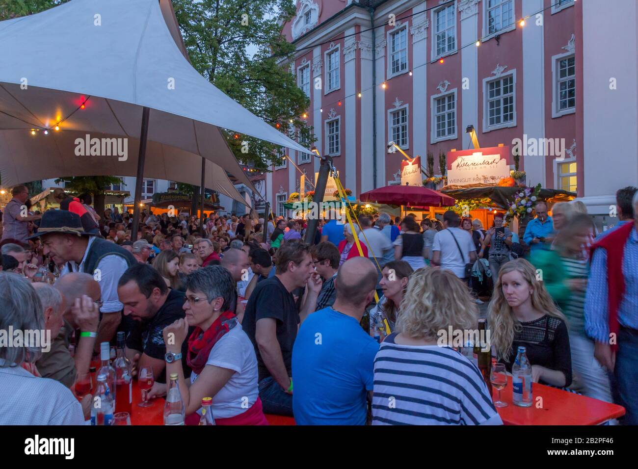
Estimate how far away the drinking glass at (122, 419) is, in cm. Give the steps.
Edges: (112, 419), (130, 419)
Real size ≈ 9.3 cm
Size in pixels = 130 - 112 = 18 px
Focal length ≈ 480 px
Depth = focal length × real size / size in pixels = 480 × 9.3 / 18 = 248.0 cm
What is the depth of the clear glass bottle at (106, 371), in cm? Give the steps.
Edges: (106, 341), (113, 399)
Real size ≈ 33.1 cm
Size in pixels = √((113 - 106)² + (399 - 341)²) = 58 px
Depth = focal length × real size / size in pixels = 480 × 33.1 / 58 = 273.9 cm
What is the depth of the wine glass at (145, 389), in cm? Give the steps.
Edges: (146, 366), (146, 406)
Real size ≈ 24.5 cm
Size in pixels = 406 - 366 = 40 px
Depth = focal length × real size / size in pixels = 480 × 24.5 / 40 = 294.0 cm
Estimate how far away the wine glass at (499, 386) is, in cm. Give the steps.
Edges: (499, 363), (499, 407)
Real size ≈ 27.2 cm
Size in pixels = 407 - 363 = 44 px
Depth = focal length × real size / size in pixels = 480 × 27.2 / 44 = 296.7 cm
